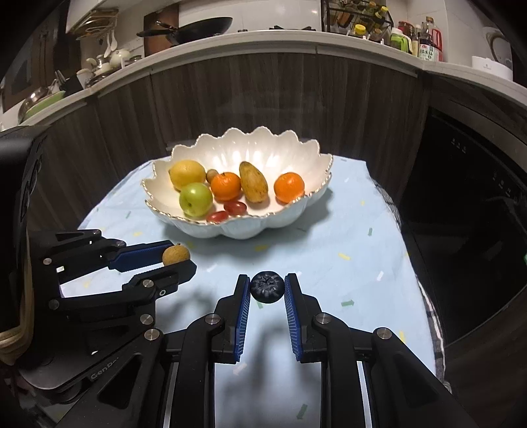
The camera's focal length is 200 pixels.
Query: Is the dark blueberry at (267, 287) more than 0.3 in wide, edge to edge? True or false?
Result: true
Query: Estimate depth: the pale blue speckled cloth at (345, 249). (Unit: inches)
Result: 9
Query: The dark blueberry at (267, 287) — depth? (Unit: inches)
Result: 4
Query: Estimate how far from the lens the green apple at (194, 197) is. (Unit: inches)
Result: 10
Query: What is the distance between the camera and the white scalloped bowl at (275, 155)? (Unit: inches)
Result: 15
